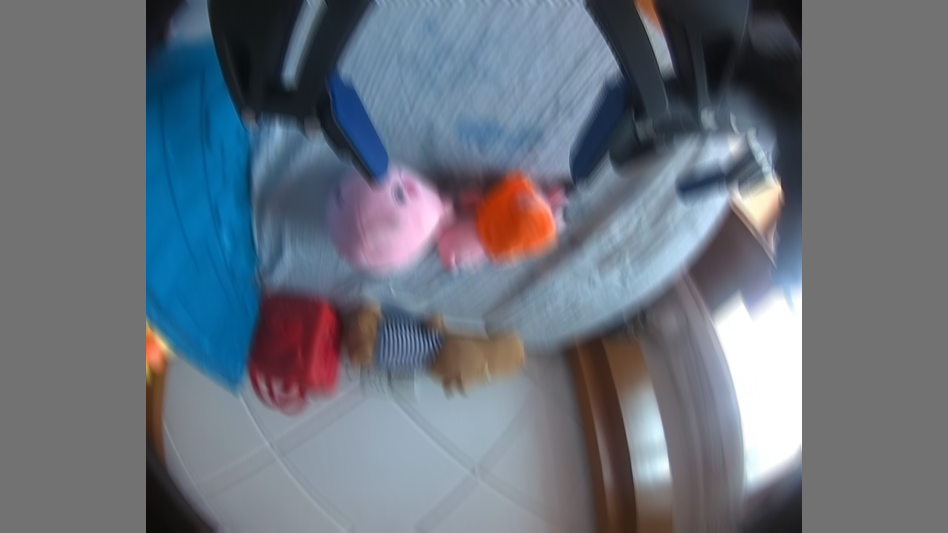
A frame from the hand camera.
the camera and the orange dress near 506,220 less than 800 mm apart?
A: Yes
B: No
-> A
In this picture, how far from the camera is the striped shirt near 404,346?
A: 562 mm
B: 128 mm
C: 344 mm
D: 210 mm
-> A
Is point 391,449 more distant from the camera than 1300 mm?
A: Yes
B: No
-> B
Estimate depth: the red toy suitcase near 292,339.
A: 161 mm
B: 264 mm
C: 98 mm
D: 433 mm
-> D
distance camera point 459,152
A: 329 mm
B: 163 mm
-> A
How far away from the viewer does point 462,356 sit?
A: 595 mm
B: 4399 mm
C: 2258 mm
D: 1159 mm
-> A
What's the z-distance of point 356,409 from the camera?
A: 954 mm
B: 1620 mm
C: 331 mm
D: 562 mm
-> D
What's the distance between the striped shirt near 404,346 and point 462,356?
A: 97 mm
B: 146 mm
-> B
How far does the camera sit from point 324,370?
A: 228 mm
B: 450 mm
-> B
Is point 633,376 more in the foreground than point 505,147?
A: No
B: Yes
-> A
